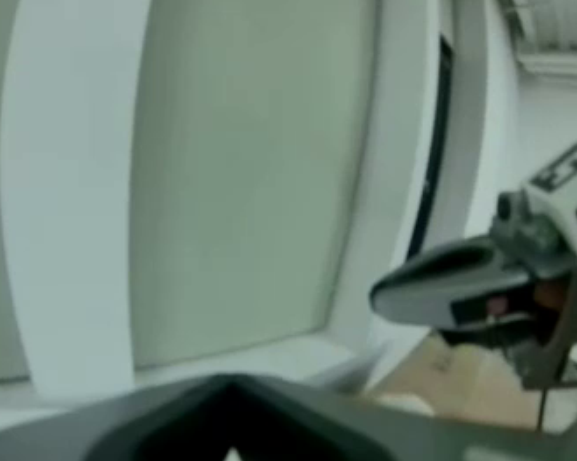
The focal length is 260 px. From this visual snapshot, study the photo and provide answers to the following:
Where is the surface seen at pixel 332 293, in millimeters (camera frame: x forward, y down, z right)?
(1068, 253, 181)

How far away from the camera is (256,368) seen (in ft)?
2.601

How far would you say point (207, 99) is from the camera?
571 millimetres

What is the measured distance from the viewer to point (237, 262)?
0.743 meters

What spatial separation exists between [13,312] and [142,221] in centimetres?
38.3

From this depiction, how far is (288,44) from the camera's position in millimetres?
666

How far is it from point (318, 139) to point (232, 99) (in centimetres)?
30.9

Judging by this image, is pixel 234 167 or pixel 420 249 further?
pixel 420 249

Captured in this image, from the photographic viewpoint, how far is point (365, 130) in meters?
0.947

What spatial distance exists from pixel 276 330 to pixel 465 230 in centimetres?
122.6

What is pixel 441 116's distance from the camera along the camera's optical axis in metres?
1.455

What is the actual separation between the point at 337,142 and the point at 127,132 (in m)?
0.679

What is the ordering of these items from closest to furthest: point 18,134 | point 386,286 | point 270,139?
point 386,286, point 18,134, point 270,139

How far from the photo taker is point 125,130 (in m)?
0.345

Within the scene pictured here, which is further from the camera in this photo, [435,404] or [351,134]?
[351,134]

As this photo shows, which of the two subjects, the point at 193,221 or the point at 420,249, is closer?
the point at 193,221

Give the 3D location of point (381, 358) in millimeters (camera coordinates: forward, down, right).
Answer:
(1115, 559, 430)

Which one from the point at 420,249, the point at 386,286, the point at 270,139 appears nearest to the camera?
the point at 386,286

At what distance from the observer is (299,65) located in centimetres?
70.5

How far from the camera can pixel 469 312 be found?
0.150 meters

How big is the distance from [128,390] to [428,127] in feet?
3.740

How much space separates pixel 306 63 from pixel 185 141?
0.432 meters

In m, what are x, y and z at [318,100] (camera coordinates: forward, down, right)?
(0.778, -0.392, 0.100)
